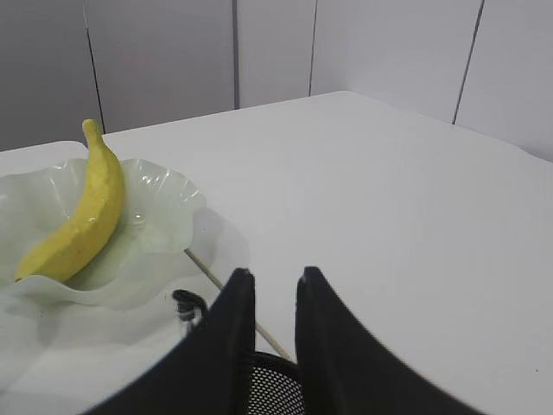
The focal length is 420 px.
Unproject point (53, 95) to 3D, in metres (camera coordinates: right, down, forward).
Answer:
(-0.590, -0.251, 1.123)

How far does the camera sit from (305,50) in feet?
3.653

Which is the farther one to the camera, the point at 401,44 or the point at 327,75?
the point at 327,75

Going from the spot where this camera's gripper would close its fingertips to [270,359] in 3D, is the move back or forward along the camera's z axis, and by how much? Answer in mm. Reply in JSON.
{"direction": "forward", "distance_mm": 75}

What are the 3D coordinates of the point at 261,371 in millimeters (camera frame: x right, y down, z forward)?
(-8, 84, 198)

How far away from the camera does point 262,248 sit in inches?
17.50

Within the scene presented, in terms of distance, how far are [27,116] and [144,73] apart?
0.327 m

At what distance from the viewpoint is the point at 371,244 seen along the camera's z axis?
1.508ft

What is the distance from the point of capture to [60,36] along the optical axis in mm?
1076

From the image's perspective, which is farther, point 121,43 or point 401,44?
point 121,43

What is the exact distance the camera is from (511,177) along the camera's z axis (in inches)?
24.37

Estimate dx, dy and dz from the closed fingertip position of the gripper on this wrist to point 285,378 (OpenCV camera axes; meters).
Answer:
(0.005, 0.060, 0.074)

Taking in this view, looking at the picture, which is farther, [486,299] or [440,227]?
[440,227]

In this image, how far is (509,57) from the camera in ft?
2.353

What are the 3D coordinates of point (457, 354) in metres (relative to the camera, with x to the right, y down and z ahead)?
(0.140, 0.127, 0.333)

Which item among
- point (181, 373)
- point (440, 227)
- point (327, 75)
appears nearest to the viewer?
point (181, 373)

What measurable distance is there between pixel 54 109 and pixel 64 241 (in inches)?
35.90

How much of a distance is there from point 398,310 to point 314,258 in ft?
0.326

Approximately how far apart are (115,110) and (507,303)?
3.722 feet

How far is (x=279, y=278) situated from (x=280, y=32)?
0.928 m

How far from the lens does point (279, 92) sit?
1261mm

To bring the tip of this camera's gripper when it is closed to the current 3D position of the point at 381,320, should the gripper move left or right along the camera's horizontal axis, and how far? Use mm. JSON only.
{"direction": "right", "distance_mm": 89}

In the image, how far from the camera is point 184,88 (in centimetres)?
132.2

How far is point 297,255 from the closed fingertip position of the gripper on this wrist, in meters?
0.318

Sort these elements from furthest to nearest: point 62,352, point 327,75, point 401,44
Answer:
point 327,75 → point 401,44 → point 62,352

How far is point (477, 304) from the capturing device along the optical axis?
0.382 metres

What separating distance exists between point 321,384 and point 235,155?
595mm
